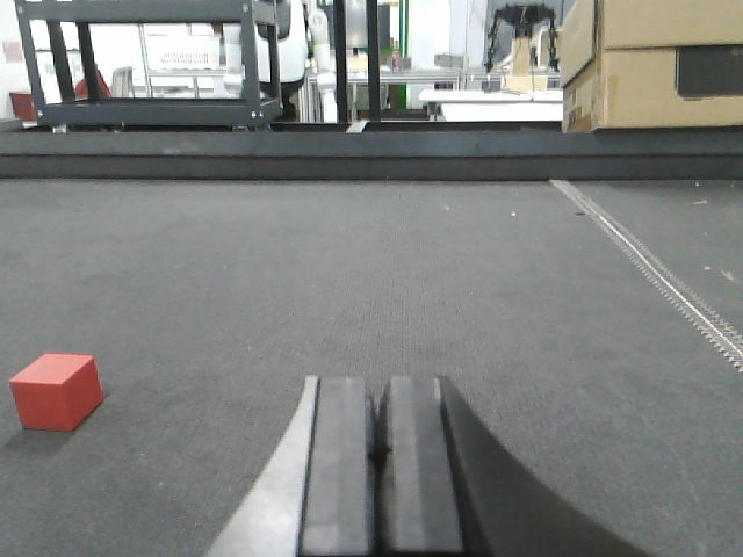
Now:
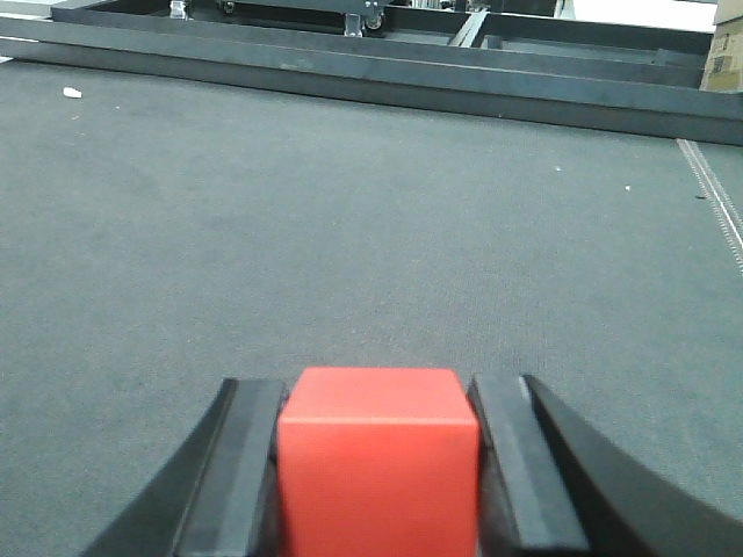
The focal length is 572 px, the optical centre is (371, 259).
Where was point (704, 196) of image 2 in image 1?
[583, 212]
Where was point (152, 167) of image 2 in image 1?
[18, 244]
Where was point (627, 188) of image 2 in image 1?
[513, 214]
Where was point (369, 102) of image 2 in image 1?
[259, 178]
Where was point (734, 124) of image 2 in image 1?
[596, 160]
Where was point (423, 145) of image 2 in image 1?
[315, 203]
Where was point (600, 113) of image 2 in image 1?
[478, 163]
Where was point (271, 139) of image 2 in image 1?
[155, 212]
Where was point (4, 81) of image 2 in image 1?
out of view
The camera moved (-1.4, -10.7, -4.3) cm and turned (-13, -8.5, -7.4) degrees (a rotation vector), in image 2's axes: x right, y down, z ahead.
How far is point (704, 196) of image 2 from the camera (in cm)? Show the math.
In image 1: (583, 212)
Lens distortion: small
Corrected for the turn = (583, 212) rotated by (13, 8.5, 7.4) degrees = (712, 106)
Parallax in y = 106 - 196 = -90 px
Pixels from centre = 106 - 259 = -153 px
Depth = (focal length * move down - pixels from centre * move ahead) / parallax = (572 * (-10.7) - (-153) * (-4.3)) / (-90) = (-6120.4 - 657.9) / (-90) = -6778.3 / (-90) = 75.3 cm
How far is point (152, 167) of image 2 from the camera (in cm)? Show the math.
In image 1: (18, 244)
Lens distortion: small
Corrected for the turn = (18, 244) rotated by (13, 8.5, 7.4) degrees = (128, 78)
Parallax in y = 78 - 167 = -89 px
Pixels from centre = 78 - 259 = -181 px
Depth = (focal length * move down - pixels from centre * move ahead) / parallax = (572 * (-10.7) - (-181) * (-4.3)) / (-89) = (-6120.4 - 778.3) / (-89) = -6898.7 / (-89) = 77.5 cm
